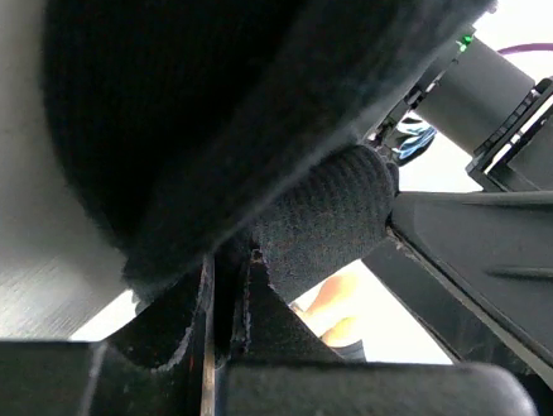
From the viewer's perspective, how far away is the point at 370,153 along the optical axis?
0.16 meters

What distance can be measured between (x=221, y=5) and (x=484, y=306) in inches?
4.46

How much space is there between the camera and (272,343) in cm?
7.9

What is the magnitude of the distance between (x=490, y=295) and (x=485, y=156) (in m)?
0.20

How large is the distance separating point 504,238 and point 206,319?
0.347 ft

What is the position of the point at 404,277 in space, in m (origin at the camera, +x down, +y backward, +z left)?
(0.029, -0.213, -0.054)

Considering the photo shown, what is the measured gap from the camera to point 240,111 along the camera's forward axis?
10.4 centimetres

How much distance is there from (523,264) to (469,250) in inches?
0.63

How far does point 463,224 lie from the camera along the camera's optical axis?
0.16 meters

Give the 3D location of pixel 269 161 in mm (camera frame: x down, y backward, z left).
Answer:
(-10, -104, 2)

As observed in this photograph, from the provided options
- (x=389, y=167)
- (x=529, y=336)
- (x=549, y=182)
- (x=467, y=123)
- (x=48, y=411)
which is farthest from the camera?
(x=467, y=123)

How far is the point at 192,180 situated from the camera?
110 mm

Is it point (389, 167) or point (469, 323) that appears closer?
point (389, 167)

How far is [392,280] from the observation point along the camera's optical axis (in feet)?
0.70

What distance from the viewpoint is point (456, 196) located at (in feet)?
0.53

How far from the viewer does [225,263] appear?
0.13 meters

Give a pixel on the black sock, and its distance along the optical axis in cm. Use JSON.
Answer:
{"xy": [230, 57], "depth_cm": 9.9}
